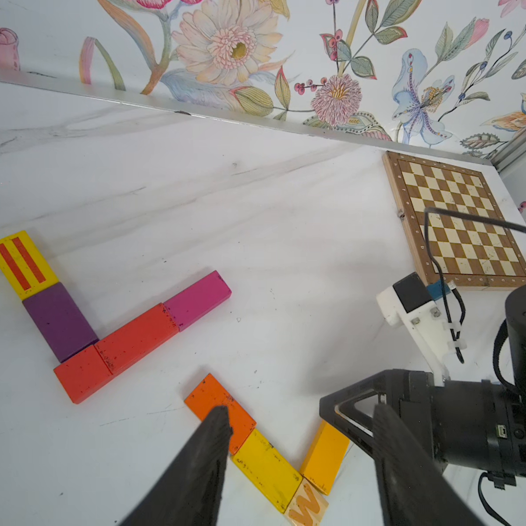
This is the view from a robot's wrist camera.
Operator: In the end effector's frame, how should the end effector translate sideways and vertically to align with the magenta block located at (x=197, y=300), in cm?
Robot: left by 10.3 cm, then down by 7.8 cm
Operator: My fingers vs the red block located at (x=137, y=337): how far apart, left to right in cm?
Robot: left by 14.3 cm
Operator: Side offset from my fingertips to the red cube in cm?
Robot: left by 17.2 cm
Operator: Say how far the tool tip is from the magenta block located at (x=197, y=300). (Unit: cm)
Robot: ~22.0 cm
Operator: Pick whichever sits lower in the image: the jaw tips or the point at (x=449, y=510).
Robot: the point at (x=449, y=510)
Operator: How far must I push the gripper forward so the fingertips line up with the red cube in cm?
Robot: ~10.4 cm
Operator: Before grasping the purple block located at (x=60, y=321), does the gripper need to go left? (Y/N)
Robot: Y
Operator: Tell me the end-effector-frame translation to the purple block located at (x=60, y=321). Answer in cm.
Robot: left by 19.9 cm, then down by 6.6 cm, then forward by 13.2 cm
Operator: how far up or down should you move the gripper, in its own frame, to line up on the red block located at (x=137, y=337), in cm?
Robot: down by 8.7 cm
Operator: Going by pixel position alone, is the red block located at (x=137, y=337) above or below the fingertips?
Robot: above
